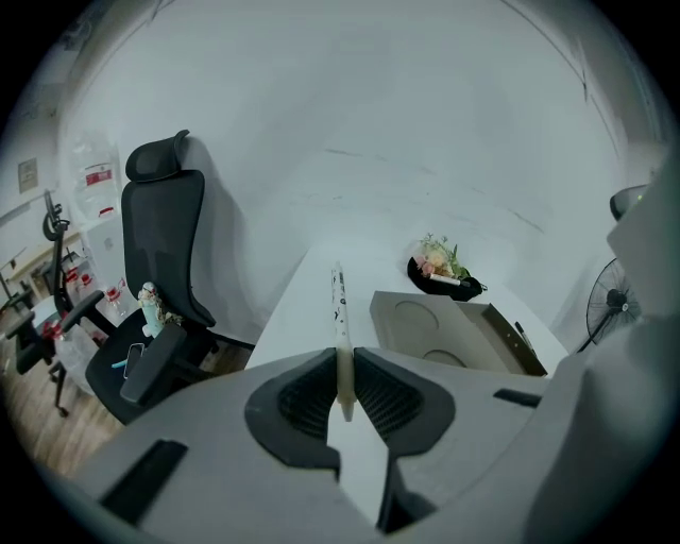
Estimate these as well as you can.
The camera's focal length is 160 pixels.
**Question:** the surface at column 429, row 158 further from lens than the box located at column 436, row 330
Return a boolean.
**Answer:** True

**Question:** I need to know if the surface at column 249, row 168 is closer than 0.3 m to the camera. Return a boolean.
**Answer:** False

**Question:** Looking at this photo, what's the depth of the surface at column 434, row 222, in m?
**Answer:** About 0.483 m.

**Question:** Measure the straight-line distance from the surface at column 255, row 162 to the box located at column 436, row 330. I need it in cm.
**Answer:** About 64.0 cm.

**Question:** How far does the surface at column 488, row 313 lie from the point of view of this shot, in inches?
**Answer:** About 13.5 in.

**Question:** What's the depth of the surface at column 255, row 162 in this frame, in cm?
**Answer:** About 41.4 cm.

